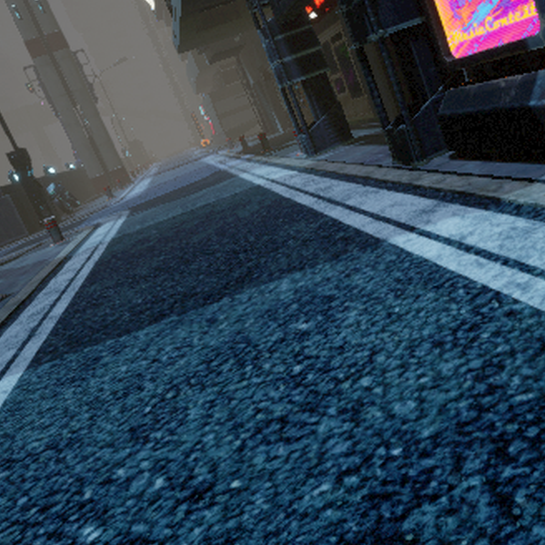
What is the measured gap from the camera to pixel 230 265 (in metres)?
5.01

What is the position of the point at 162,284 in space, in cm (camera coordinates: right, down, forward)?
(-101, 7, 535)

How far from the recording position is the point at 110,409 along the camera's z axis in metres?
3.15

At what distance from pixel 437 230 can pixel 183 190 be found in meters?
11.6

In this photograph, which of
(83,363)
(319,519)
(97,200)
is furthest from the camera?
(97,200)

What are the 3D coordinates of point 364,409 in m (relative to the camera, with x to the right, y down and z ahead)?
(0.37, 0.51, 2.10)

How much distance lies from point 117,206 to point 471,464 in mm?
17576

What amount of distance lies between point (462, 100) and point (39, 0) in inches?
1381

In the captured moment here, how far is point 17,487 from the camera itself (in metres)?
2.79

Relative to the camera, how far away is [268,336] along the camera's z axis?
3137 mm

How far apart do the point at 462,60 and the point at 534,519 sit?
4187 mm

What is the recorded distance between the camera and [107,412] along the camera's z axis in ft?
10.3

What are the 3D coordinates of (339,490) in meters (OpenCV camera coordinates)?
(0.23, 0.67, 1.78)

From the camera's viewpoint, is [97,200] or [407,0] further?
[97,200]

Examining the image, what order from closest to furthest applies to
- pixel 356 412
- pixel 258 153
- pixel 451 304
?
pixel 356 412 < pixel 451 304 < pixel 258 153

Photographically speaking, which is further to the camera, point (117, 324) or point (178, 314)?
point (117, 324)

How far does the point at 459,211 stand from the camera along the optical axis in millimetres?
3797

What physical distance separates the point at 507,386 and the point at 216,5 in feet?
52.7

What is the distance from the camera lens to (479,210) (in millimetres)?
3679

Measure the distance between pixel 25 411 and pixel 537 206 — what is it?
3.45m

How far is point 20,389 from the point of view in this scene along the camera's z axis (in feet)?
13.5

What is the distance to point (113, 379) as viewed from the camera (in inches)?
140

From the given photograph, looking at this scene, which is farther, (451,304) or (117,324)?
(117,324)
